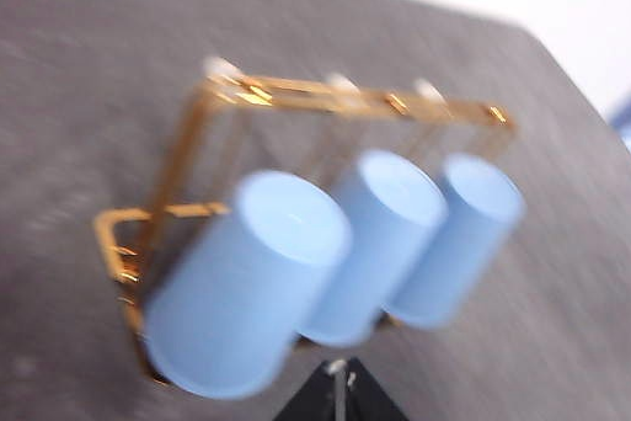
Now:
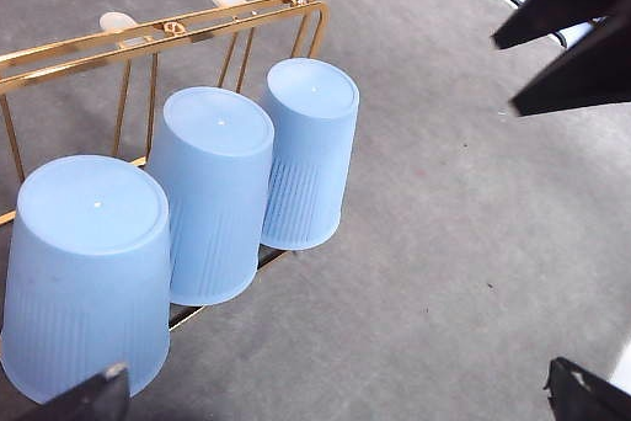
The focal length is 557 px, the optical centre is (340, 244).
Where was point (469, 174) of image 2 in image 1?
[577, 315]
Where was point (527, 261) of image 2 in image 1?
[615, 420]
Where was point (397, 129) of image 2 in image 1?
[520, 251]
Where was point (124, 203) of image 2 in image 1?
[315, 224]
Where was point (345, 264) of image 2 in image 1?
[440, 354]
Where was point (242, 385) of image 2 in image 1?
out of view
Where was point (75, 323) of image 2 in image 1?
[238, 307]
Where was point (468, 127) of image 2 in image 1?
[586, 272]
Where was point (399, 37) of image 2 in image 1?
[541, 172]
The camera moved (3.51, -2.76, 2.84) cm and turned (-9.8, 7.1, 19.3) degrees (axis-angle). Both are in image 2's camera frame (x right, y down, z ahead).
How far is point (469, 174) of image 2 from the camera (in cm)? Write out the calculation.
In image 1: (577, 315)
Lens distortion: small
Without the rotation = (577, 315) rotated by (9.8, -7.1, -19.3) degrees = (495, 152)
Shift in x = 495 - 469 = 26 px
Pixels from centre = 495 - 340 = 155 px
Depth = (focal length · move right - pixels from centre · move ahead) / shift = (557 · 3.51 - 155 · 2.84) / 26 = (1955.07 - 440.2) / 26 = 1514.87 / 26 = 58.3 cm
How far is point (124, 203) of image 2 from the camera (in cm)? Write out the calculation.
In image 1: (315, 224)
Lens distortion: small
Without the rotation = (315, 224) rotated by (9.8, -7.1, -19.3) degrees = (223, 149)
Shift in x = 223 - 124 = 99 px
Pixels from centre = 223 - 340 = -117 px
Depth = (focal length · move right - pixels from centre · move ahead) / shift = (557 · 3.51 - (-117) · 2.84) / 99 = (1955.07 - (-332.28)) / 99 = 2287.35 / 99 = 23.1 cm
